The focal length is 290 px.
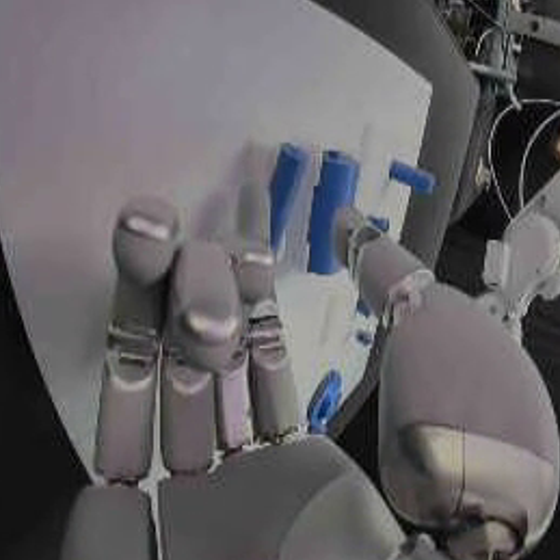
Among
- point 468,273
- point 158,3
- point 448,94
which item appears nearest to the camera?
point 158,3

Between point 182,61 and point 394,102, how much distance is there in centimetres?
19.8

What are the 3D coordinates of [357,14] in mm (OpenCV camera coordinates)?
(50, -143, 157)

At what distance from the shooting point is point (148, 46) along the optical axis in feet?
0.29

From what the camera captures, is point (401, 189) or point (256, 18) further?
point (401, 189)

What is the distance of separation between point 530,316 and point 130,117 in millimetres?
2068

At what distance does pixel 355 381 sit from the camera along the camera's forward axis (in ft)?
1.44

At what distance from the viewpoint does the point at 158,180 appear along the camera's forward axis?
11.2cm

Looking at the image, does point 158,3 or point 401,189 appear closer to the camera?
point 158,3

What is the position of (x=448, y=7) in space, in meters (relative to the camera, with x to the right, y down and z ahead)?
(0.786, -1.048, 0.986)

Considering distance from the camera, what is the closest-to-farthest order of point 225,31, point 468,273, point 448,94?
point 225,31, point 448,94, point 468,273

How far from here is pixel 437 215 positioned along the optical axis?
1.646ft

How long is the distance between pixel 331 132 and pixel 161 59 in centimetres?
11.9

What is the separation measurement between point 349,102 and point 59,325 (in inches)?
7.75

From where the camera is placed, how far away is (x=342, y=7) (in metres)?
0.15

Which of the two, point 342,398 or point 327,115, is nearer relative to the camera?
point 327,115

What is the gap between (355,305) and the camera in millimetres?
316

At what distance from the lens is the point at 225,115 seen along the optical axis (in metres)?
0.12

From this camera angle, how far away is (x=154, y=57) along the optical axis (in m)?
0.09

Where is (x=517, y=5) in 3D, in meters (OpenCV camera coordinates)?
(0.946, -0.898, 0.704)

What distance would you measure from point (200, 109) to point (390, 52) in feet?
0.58

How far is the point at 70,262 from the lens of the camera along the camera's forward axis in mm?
95

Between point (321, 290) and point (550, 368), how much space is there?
5.413 feet
